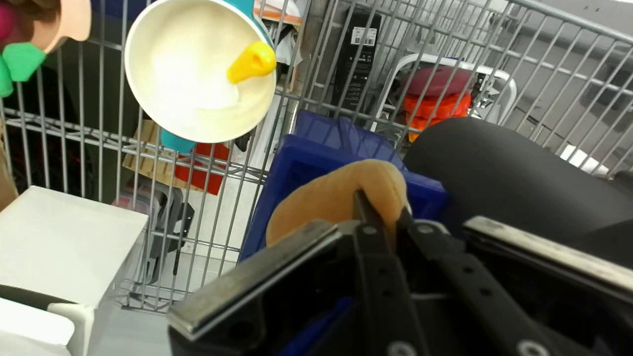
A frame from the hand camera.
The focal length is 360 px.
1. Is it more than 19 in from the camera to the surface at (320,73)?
Yes
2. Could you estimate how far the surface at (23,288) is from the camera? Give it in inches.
13 in
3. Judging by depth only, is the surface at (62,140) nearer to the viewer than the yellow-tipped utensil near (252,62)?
No
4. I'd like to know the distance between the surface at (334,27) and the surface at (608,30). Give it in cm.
58 cm
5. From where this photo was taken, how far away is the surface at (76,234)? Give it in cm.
40 cm
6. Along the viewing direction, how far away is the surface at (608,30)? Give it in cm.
36 cm
